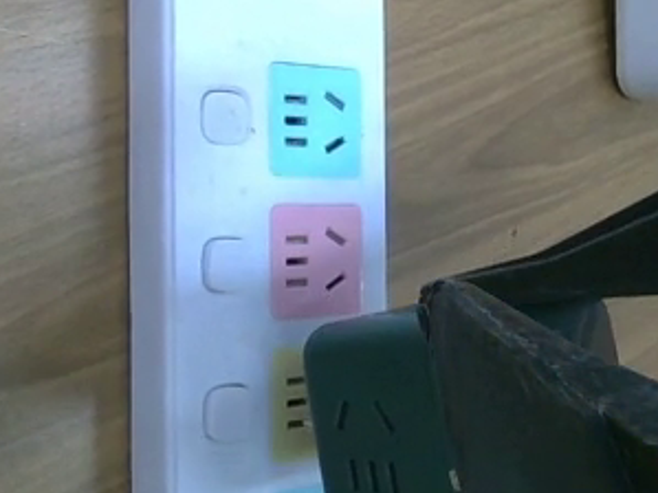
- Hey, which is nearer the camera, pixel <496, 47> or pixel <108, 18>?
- It looks like pixel <108, 18> is nearer.
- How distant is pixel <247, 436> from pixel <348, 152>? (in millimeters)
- ~90 millimetres
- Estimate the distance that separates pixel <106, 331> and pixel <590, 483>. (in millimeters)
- Best guess: 185 millimetres.
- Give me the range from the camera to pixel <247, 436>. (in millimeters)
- Estimated at 247 millimetres.
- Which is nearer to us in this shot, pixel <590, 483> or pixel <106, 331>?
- Pixel <590, 483> is nearer.
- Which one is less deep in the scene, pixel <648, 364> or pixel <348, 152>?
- It looks like pixel <348, 152> is nearer.
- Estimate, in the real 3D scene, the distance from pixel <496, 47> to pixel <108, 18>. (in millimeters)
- I'd say 164 millimetres.
